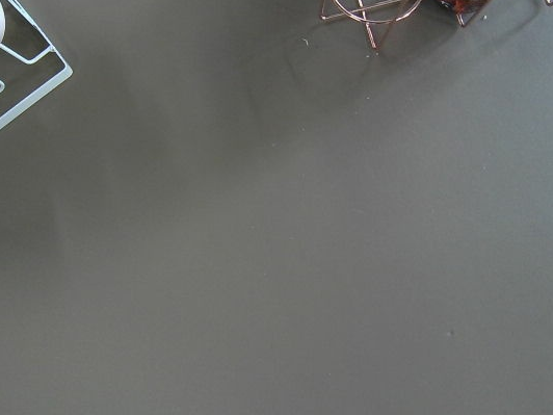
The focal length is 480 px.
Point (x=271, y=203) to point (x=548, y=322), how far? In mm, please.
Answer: 272
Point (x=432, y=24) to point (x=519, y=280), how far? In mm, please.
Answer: 255
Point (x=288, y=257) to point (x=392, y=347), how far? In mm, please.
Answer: 122
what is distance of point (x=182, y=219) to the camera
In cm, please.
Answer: 44.5
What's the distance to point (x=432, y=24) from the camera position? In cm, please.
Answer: 47.2
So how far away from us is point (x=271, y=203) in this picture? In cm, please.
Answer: 44.8
